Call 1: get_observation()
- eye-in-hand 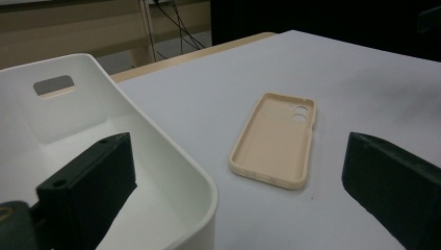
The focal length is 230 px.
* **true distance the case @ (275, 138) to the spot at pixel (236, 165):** 8 centimetres
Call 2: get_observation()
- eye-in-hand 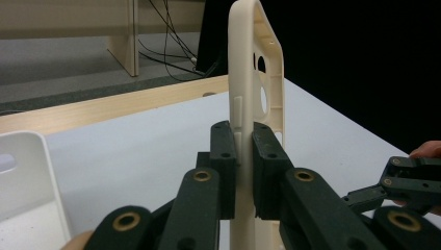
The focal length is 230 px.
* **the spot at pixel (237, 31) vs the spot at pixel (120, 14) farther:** the spot at pixel (120, 14)
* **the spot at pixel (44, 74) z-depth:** 152 centimetres
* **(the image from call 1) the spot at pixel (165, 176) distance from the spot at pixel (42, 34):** 137 centimetres
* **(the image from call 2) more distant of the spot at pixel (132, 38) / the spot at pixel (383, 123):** the spot at pixel (132, 38)
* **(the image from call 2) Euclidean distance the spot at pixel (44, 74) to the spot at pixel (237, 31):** 188 centimetres
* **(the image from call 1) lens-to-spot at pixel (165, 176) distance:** 19 centimetres
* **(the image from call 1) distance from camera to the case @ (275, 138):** 29 centimetres
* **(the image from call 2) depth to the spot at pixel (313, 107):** 57 centimetres
